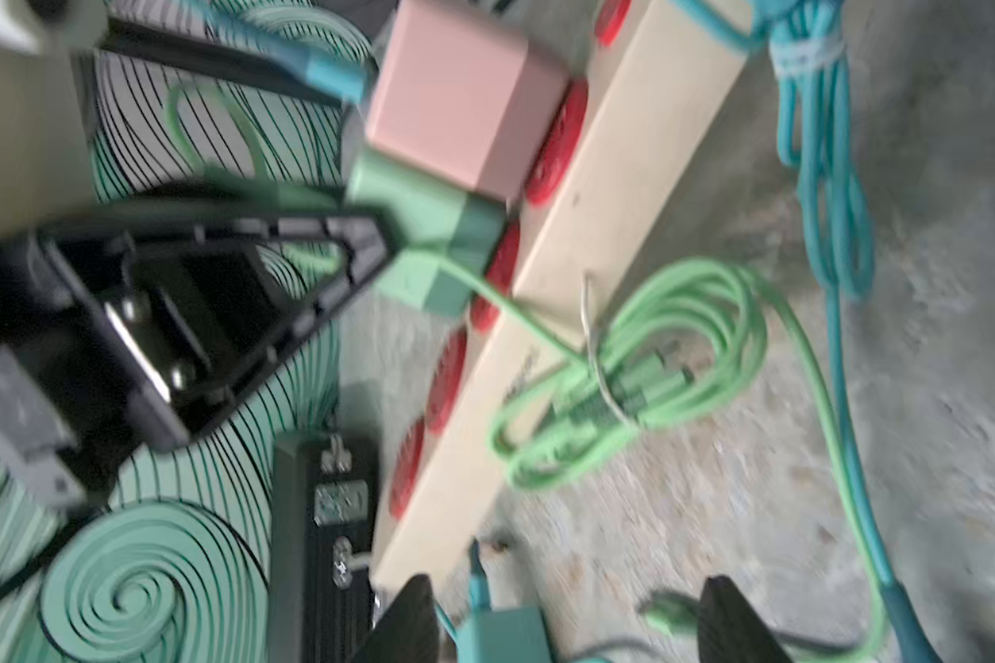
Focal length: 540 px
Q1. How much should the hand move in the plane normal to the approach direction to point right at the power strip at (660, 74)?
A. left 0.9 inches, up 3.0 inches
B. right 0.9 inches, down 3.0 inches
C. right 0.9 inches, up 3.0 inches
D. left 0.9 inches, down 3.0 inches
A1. C

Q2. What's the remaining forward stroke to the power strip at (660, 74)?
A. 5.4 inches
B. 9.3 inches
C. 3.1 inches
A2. C

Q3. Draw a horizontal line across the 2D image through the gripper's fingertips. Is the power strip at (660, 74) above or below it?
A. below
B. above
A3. B

